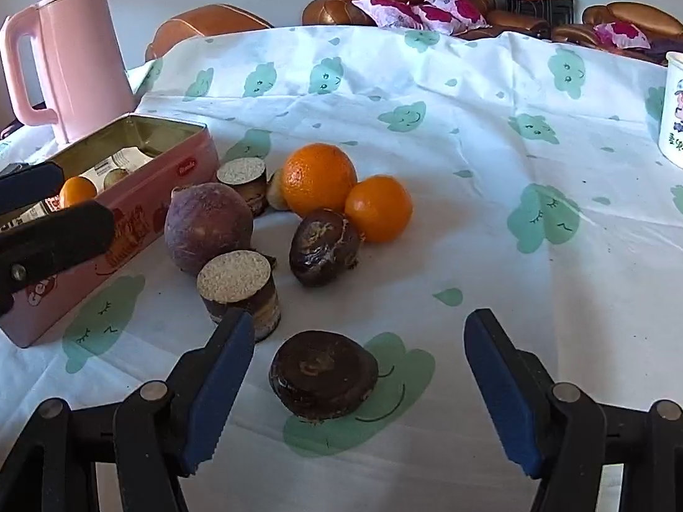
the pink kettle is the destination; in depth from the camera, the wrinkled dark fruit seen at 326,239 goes farther
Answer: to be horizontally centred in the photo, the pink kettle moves right.
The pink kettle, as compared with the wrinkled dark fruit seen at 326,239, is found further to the left in the image.
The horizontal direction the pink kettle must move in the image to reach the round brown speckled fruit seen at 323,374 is right.
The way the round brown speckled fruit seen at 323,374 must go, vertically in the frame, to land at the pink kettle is up.
